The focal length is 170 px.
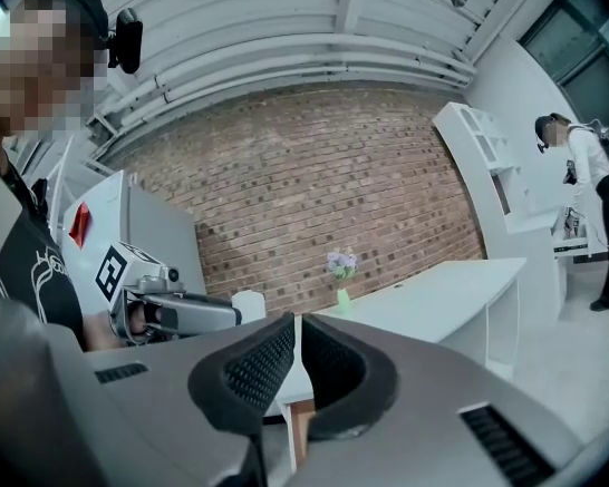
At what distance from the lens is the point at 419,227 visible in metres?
1.146

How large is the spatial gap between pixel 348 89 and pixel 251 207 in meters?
1.486

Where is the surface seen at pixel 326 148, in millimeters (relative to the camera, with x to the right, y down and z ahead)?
(170, -708, 1141)

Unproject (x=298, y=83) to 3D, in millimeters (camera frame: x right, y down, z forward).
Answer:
(-40, -1530, 1197)

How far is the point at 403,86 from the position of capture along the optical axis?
130.3cm

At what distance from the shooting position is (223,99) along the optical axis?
3.728ft

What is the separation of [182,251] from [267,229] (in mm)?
524

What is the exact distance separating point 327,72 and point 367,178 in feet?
4.116

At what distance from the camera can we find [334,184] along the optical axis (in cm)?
112.2

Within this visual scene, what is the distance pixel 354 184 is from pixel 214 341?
1.227m

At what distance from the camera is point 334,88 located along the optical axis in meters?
1.215

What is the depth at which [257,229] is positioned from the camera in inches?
42.04

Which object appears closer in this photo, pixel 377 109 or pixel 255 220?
pixel 255 220

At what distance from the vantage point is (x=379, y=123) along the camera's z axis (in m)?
1.203

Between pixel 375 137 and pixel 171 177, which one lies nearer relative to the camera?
pixel 171 177

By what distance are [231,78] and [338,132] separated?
3.336ft

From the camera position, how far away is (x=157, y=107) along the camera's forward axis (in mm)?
859

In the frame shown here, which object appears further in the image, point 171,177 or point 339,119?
point 339,119

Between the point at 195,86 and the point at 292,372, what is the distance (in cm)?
192.1

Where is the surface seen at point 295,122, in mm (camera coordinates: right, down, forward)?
(-68, -974, 1147)

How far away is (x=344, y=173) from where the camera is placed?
3.718 ft
